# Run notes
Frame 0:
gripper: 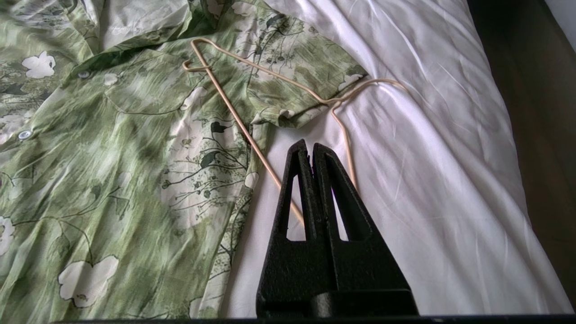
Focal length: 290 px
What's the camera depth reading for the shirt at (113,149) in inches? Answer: 12.3
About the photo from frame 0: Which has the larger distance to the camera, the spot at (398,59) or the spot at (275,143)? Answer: spot at (398,59)
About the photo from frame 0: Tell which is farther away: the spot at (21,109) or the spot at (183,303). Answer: spot at (21,109)
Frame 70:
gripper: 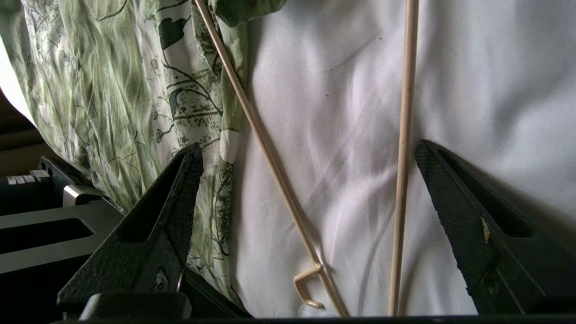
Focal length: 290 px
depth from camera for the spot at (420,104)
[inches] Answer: 4.3
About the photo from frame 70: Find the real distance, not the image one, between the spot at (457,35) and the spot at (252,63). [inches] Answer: 4.0
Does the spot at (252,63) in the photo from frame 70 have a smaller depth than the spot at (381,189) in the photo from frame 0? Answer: Yes.
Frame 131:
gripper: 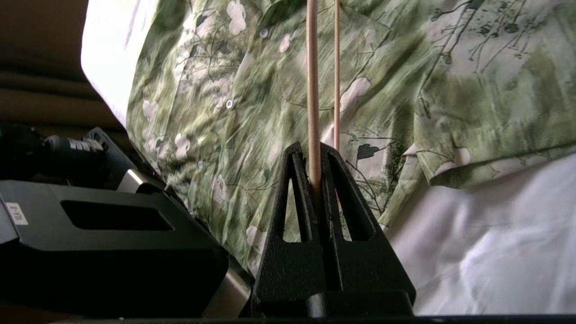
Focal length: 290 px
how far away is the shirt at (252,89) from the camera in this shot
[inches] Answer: 15.0
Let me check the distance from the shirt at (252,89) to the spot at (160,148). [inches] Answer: 8.8
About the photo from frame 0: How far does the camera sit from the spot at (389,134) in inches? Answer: 13.7
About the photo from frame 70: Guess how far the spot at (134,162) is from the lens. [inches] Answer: 11.5
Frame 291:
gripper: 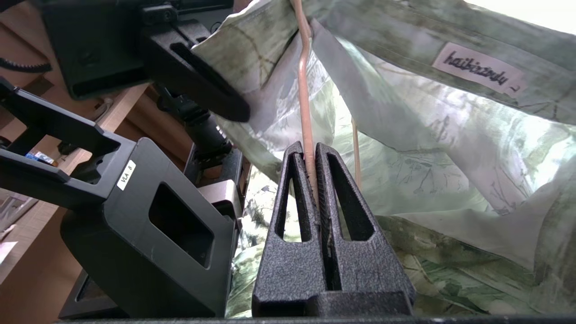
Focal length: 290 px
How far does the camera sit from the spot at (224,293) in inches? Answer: 17.6
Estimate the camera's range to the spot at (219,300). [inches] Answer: 17.0
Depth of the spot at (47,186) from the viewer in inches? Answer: 10.7
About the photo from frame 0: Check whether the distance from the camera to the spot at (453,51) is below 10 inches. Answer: No.
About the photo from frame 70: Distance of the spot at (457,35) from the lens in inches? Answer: 3.8
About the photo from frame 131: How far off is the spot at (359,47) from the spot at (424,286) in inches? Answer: 9.4
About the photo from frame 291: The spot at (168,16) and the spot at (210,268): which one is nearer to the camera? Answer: spot at (168,16)
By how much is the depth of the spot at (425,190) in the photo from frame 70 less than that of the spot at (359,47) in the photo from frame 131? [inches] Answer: 7.0
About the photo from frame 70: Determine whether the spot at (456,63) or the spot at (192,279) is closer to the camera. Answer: spot at (456,63)
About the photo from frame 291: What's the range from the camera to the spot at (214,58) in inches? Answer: 5.8
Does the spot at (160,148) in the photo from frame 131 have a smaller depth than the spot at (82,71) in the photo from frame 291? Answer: No.
